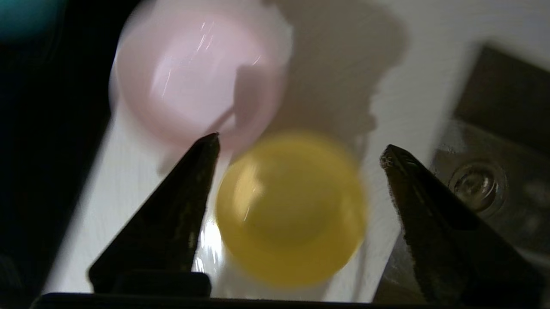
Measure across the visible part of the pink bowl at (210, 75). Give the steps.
Actual span ≈ 14.9 cm
Edges: (115, 60), (284, 87)
Apparent span = sqrt((284 - 115)^2 + (87 - 60)^2) = 171 px
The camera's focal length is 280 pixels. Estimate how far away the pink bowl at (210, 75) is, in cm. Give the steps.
Depth = focal length * actual span / apparent span = 280 * 14.9 / 171 = 24.4 cm
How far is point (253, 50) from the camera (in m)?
0.25
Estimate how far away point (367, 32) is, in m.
0.28
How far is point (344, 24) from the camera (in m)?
0.27
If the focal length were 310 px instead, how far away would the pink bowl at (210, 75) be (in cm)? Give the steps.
Depth = focal length * actual span / apparent span = 310 * 14.9 / 171 = 27.0 cm
